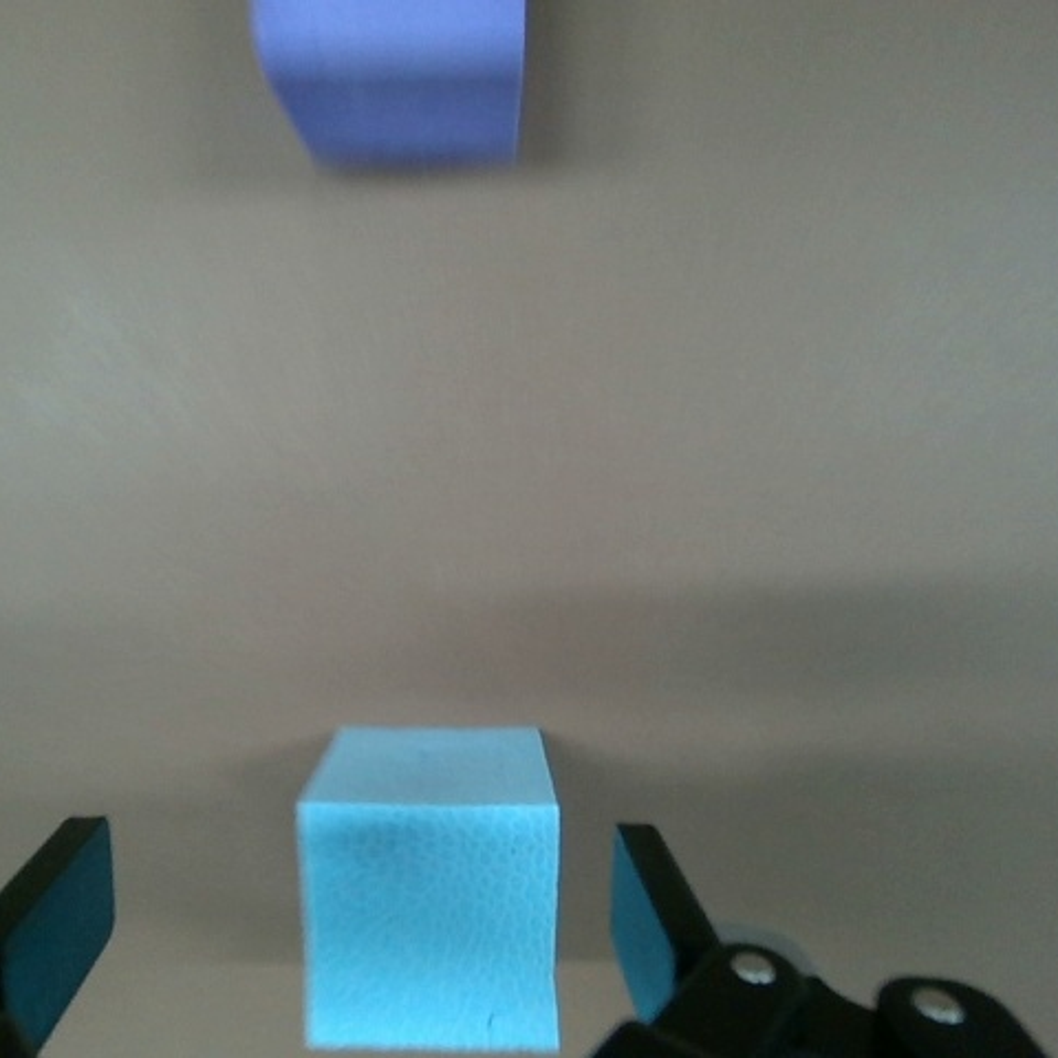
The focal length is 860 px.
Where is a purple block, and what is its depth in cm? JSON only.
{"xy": [391, 78], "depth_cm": 19.4}
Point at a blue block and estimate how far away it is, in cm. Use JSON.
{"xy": [433, 889], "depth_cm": 19.1}
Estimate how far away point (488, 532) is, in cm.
25.1
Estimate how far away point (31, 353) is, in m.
0.256
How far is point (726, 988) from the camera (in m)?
0.101
